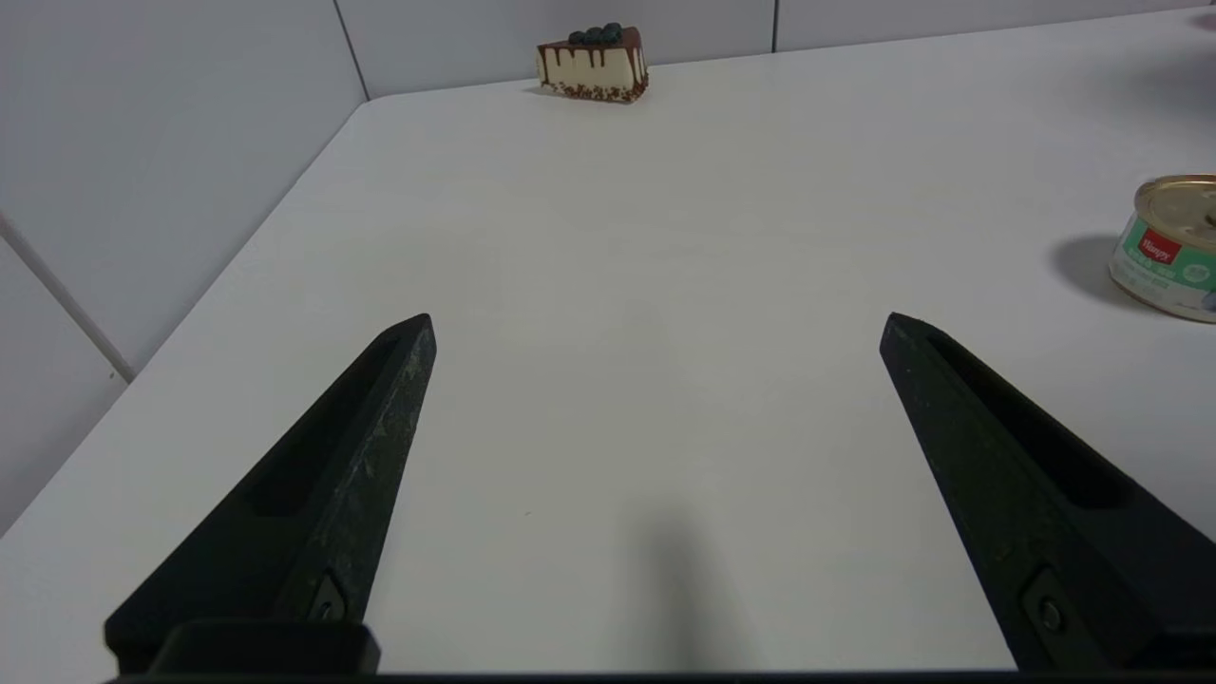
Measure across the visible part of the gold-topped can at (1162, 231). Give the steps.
Physical span ≈ 6.4 cm
Edge pixels: (1162, 178), (1162, 310)
Span in the image = 310 − 178 = 132 px
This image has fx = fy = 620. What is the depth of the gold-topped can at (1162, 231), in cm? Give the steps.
Depth = focal length × physical span / span in the image = 620 × 6.4 / 132 = 30.1 cm
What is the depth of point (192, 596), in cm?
6.9
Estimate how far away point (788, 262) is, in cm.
35.0
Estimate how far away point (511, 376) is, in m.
0.307
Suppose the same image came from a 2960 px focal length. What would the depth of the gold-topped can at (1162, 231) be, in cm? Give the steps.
Depth = focal length × physical span / span in the image = 2960 × 6.4 / 132 = 143.5 cm
